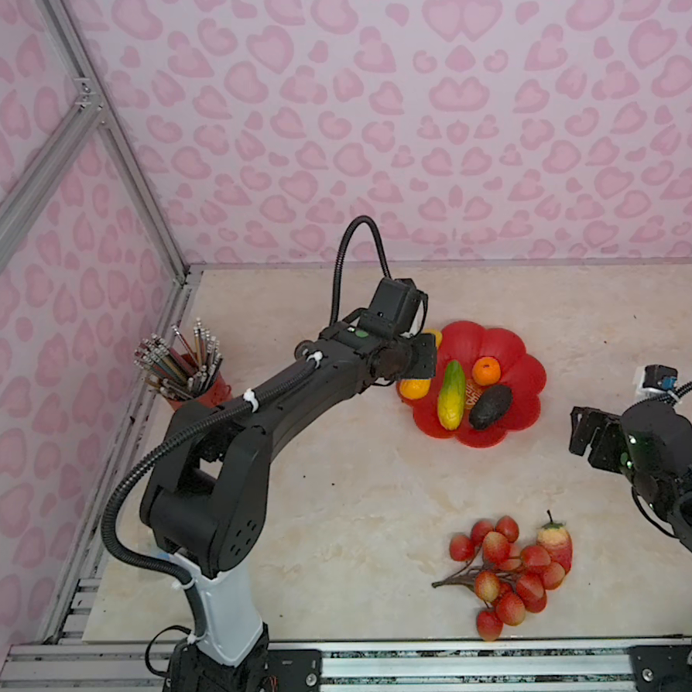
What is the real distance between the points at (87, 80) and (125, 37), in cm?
9.1
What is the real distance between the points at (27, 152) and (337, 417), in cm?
61.3
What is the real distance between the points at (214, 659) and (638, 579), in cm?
57.3
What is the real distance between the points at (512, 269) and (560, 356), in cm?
23.7
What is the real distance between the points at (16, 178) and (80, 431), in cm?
40.7
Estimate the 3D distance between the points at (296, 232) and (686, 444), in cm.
87.3
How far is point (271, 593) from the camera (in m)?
0.82
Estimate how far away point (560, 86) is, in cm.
97.7
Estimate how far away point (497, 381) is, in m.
1.04
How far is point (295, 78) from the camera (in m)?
0.96
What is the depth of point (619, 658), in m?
0.77
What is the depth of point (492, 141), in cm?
105.2
